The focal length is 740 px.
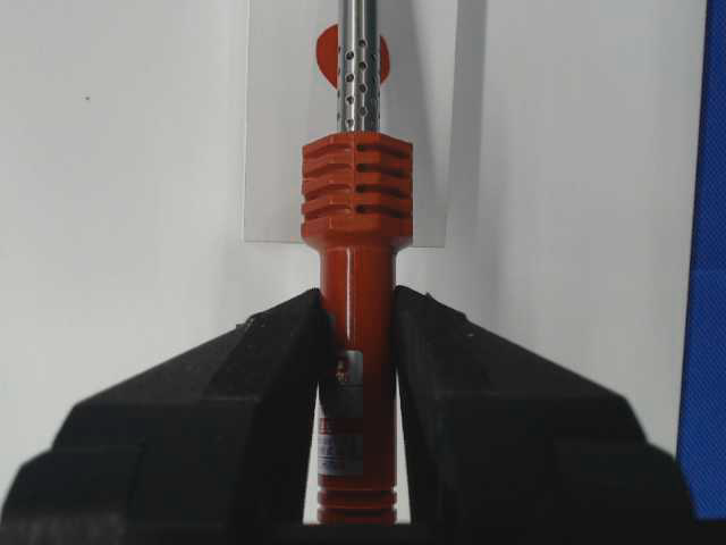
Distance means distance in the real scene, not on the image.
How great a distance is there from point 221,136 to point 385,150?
0.222ft

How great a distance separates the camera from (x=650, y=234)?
0.750ft

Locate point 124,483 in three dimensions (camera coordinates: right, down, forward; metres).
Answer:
(-0.022, 0.019, 0.069)

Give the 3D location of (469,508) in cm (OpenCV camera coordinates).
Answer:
(1.0, 2.1, 7.0)

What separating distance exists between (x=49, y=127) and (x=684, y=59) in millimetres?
187

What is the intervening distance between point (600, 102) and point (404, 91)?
6.6 centimetres

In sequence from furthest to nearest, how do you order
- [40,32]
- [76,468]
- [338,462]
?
[40,32], [338,462], [76,468]

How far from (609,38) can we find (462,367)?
0.163 metres

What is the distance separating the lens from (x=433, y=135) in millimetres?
199

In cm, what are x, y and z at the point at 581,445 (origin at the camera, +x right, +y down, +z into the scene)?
(2.3, 1.7, 7.6)

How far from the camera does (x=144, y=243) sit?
0.204 m

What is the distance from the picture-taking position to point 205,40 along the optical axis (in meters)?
0.202

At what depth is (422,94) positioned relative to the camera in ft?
0.647

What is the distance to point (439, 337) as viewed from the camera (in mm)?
112

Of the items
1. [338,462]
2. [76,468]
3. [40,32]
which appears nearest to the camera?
[76,468]

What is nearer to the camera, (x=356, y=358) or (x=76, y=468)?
(x=76, y=468)

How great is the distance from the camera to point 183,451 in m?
0.074

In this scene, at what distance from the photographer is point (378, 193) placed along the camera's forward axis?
0.502 feet

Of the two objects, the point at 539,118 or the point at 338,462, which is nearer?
the point at 338,462

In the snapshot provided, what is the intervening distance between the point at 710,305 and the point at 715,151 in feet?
0.161

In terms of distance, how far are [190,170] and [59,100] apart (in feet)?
0.127

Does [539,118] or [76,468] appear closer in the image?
[76,468]

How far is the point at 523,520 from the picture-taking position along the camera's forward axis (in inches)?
2.70
